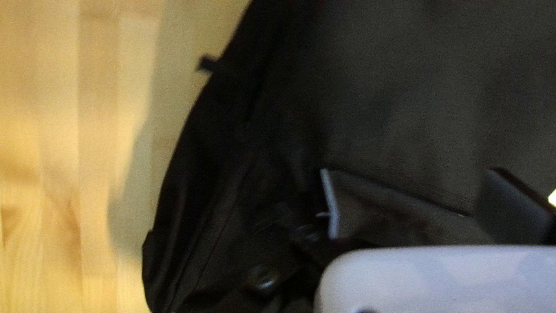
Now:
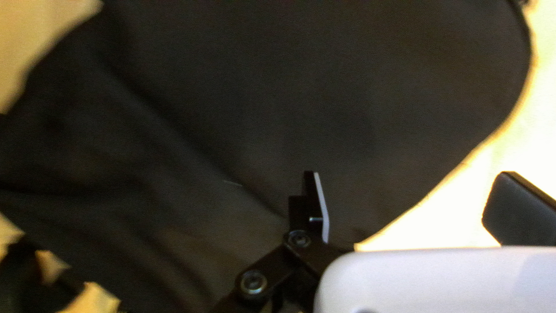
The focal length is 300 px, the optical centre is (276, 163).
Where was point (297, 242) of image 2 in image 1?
on the gripper
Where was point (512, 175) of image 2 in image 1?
on the gripper
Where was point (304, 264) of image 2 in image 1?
on the gripper
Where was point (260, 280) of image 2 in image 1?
on the gripper
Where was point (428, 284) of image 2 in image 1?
on the gripper
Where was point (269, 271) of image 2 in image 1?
on the gripper
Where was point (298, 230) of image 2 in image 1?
on the gripper
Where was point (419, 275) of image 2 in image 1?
on the gripper
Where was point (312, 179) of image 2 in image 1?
on the gripper
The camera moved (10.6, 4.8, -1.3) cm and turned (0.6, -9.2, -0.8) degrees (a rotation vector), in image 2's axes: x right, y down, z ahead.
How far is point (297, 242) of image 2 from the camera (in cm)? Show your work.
Match in image 1: it moves with the camera, so can't triangulate
Depth: about 10.3 cm
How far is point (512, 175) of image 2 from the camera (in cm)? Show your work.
Match in image 1: it moves with the camera, so can't triangulate
Depth: about 13.5 cm
